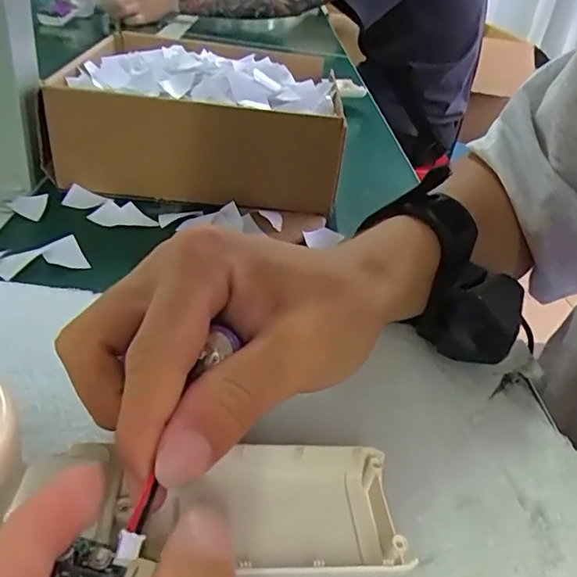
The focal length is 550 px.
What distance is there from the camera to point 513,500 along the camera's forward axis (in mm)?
204

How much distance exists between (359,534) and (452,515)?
0.04 metres

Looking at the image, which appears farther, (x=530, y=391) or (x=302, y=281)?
(x=530, y=391)

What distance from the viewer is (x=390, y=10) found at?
1080mm

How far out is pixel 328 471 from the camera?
7.29 inches

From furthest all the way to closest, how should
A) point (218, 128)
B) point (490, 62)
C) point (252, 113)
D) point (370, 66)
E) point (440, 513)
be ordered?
point (490, 62) > point (370, 66) > point (218, 128) > point (252, 113) > point (440, 513)

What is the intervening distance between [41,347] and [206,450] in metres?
0.13

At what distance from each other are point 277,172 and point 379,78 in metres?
0.86

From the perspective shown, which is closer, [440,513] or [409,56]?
[440,513]

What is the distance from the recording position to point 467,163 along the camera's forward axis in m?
0.34

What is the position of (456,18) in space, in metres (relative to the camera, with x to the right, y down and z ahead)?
(0.356, -0.571, 1.158)

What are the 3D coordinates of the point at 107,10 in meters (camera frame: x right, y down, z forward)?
(-0.354, -0.544, 1.072)

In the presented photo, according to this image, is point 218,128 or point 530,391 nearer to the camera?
point 530,391

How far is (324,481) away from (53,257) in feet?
0.69

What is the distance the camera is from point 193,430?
14.7cm

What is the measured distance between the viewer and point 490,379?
266 mm

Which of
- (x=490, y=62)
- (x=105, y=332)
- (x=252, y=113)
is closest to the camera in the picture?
(x=105, y=332)

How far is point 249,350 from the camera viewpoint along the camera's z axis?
161 mm

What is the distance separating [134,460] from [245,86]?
311 mm

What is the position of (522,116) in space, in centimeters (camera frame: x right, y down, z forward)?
(13.5, -9.9, 31.5)

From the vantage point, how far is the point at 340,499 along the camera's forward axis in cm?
18.0

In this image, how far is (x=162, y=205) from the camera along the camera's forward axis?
0.39 m

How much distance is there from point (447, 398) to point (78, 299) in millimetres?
181
